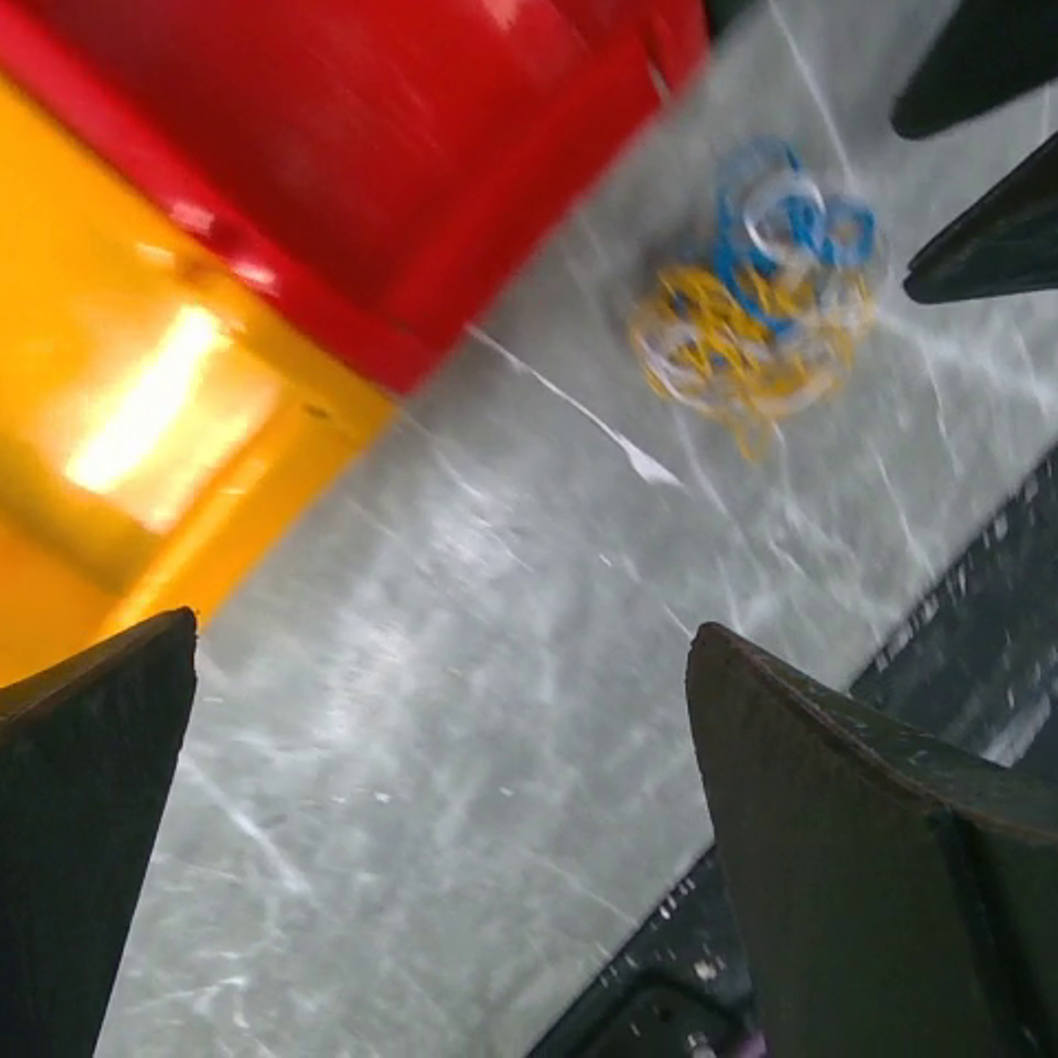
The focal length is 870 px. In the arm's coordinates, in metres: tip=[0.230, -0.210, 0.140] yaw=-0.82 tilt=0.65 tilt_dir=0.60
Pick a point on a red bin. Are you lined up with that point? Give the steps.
Red bin: pixel (375, 155)
Spot straight below the gripper: (409, 490)
Gap right in the picture ~ -0.010 m
Gap up in the picture ~ 0.099 m
Picture right, in the arm's axes = (cos(yaw), sin(yaw)) = (cos(-0.82), sin(-0.82)) = (0.682, -0.731)
Picture up, in the arm's axes = (-sin(yaw), cos(yaw)) = (0.731, 0.682)
Move = gap right * picture right + gap up * picture up = -0.010 * (0.682, -0.731) + 0.099 * (0.731, 0.682) = (0.066, 0.075) m
Goal = tip + move = (0.230, -0.210) + (0.066, 0.075) = (0.296, -0.135) m
Distance to move = sqrt(0.066**2 + 0.075**2) = 0.100 m
Lined up (within 0.02 m)? 0.100 >= 0.02, so no
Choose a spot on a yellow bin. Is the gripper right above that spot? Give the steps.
Yellow bin: pixel (47, 430)
Spot straight below the gripper: (409, 490)
Gap right in the picture ~ -0.109 m
Gap up in the picture ~ 0.020 m
Picture right, in the arm's axes = (cos(yaw), sin(yaw)) = (cos(-0.82), sin(-0.82)) = (0.682, -0.731)
Picture up, in the arm's axes = (-sin(yaw), cos(yaw)) = (0.731, 0.682)
Move = gap right * picture right + gap up * picture up = -0.109 * (0.682, -0.731) + 0.020 * (0.731, 0.682) = (-0.060, 0.093) m
Goal = tip + move = (0.230, -0.210) + (-0.060, 0.093) = (0.170, -0.117) m
Distance to move = sqrt((-0.060)**2 + 0.093**2) = 0.111 m
Lined up (within 0.02 m)? 0.111 >= 0.02, so no
